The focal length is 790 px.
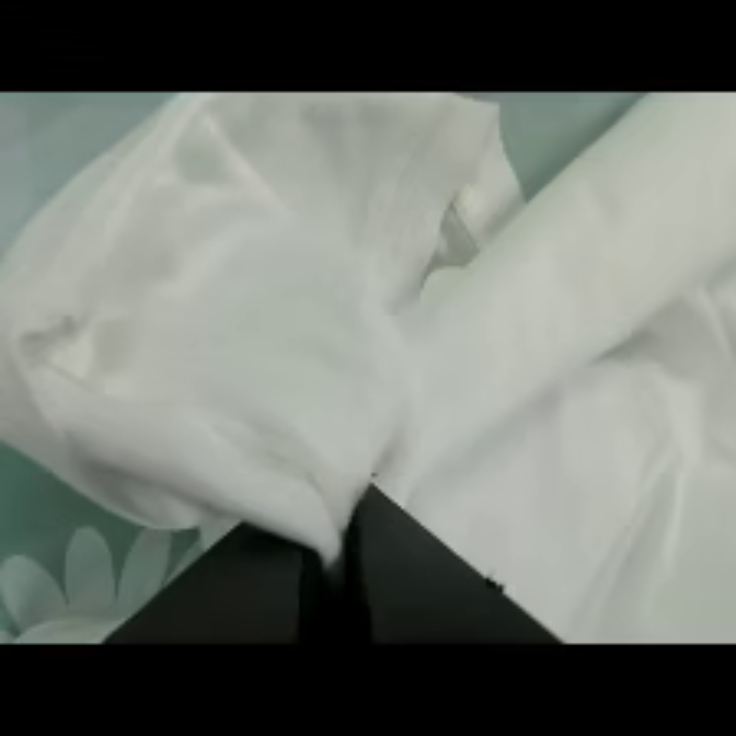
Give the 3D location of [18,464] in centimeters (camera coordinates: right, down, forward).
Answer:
(-8.7, 2.2, 21.0)

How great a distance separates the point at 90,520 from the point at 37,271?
7.5 cm

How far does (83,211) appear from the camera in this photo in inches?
7.81

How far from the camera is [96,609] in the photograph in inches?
9.23

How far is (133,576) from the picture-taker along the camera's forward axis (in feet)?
0.784

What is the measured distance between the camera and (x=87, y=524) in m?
0.226

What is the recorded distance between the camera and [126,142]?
0.201 m

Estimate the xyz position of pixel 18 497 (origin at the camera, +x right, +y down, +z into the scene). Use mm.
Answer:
(-88, 32, 213)

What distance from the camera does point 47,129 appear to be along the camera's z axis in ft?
0.629

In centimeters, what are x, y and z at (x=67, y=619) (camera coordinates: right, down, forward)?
(-8.0, 7.0, 23.0)

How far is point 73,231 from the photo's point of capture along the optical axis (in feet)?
0.648

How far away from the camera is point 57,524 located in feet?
0.725

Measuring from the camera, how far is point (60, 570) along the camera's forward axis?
0.738ft
